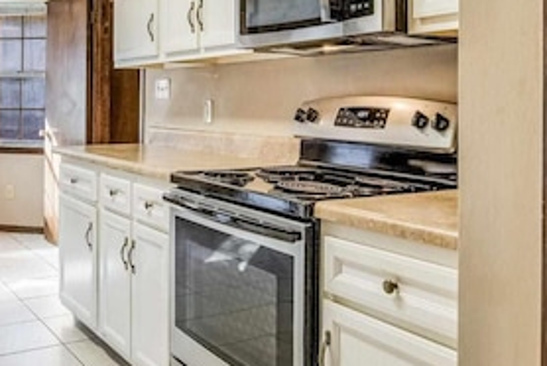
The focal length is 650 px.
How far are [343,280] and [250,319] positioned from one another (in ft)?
1.33

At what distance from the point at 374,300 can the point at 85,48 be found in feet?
11.4

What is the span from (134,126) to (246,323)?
276 cm

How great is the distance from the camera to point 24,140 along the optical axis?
5399 millimetres

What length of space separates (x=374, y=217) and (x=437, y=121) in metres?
0.65

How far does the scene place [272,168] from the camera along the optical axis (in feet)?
8.25

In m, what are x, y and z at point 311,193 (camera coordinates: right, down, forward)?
(0.10, 0.03, 1.86)

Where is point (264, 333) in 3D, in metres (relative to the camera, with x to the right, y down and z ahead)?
(-0.03, 0.41, 1.89)

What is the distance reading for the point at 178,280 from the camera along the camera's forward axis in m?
2.30

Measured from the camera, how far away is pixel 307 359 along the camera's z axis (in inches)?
68.6

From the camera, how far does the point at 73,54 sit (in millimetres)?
4577

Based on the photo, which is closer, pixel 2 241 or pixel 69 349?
pixel 69 349

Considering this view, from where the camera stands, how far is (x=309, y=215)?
1.70 metres

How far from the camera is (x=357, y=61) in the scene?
2.44m

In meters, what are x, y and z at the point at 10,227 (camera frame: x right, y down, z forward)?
(-2.28, 0.39, 5.47)

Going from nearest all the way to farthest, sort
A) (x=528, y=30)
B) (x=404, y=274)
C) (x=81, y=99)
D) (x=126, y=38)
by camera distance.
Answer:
1. (x=528, y=30)
2. (x=404, y=274)
3. (x=126, y=38)
4. (x=81, y=99)

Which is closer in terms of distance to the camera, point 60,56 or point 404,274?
point 404,274

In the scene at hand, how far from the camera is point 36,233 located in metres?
5.44

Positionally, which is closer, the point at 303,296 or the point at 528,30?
the point at 528,30

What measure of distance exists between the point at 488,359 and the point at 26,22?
512cm

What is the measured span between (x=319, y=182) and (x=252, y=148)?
2.69 ft

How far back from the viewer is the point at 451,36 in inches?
76.8

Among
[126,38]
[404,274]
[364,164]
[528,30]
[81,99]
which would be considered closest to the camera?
[528,30]
